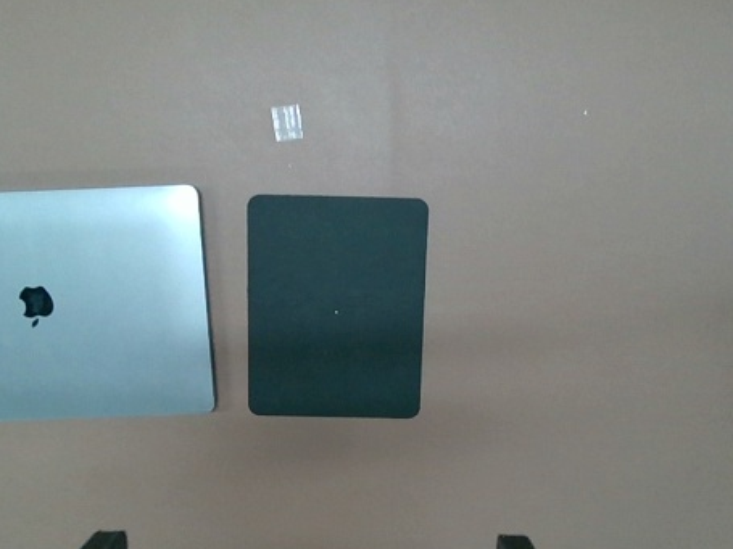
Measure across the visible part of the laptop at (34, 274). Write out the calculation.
Real size ~ 20.9 cm
Endpoints: (31, 192), (40, 417)
Size in pixels = sqrt((40 - 31)**2 + (417 - 192)**2) = 225 px
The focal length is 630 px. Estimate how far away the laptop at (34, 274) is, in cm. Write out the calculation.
Distance = focal length * real size / size in pixels = 630 * 20.9 / 225 = 58.5 cm
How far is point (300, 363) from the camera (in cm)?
59.0
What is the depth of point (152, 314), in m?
0.57
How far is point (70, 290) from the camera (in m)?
0.56
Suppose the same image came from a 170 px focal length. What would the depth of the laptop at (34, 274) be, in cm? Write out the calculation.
Distance = focal length * real size / size in pixels = 170 * 20.9 / 225 = 15.8 cm
